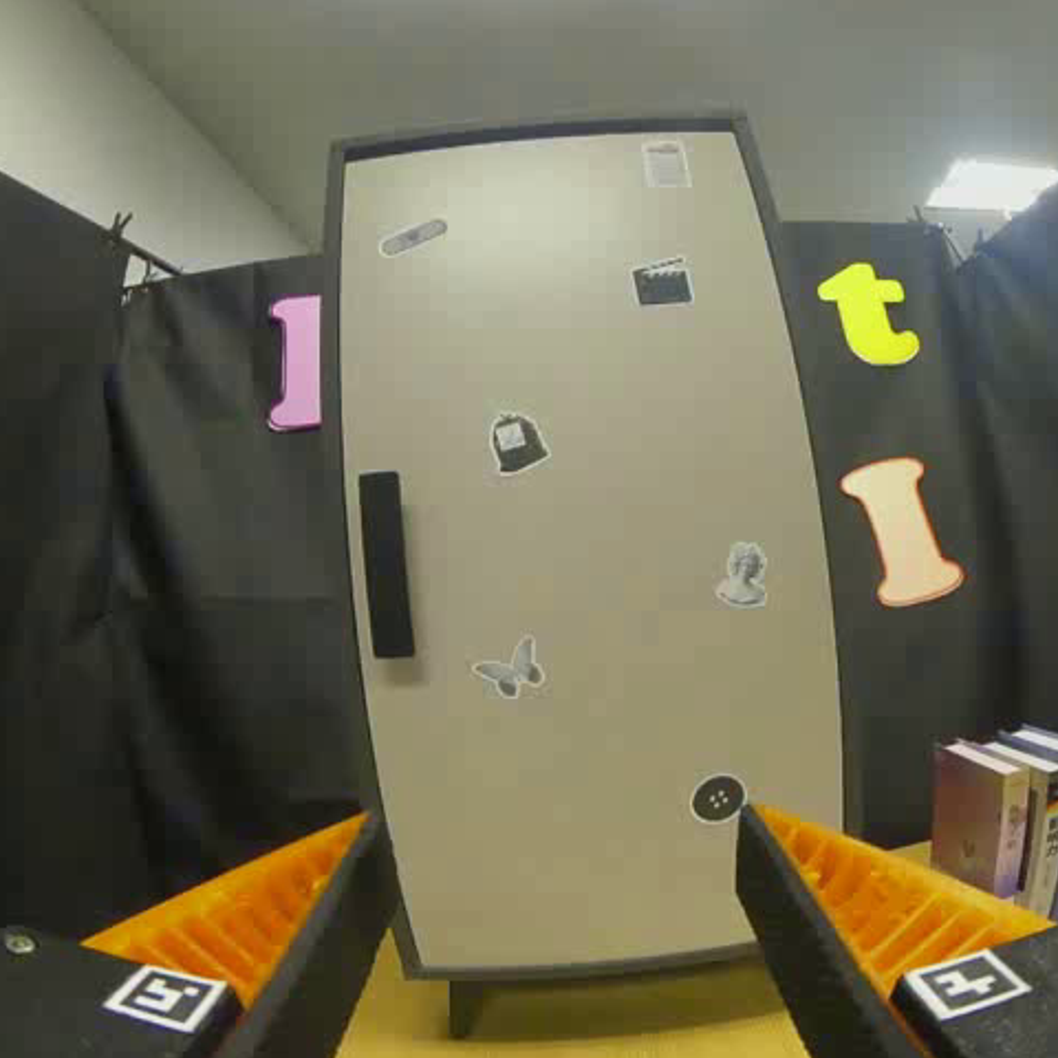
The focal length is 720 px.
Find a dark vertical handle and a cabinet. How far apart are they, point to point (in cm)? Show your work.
Dark vertical handle: at (386, 563), depth ~ 49.8 cm
Cabinet: at (587, 554), depth ~ 51.7 cm
Difference in the image plane ~ 14.2 cm
Depth difference = 51.7 - 49.8 = 1.9 cm
Total distance = sqrt(difference in the image plane**2 + depth difference**2) = sqrt(14.2**2 + 1.9**2) = 14.3 cm
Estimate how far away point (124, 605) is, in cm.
119.4
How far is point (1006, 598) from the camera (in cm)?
118.8
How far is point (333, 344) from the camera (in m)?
0.534
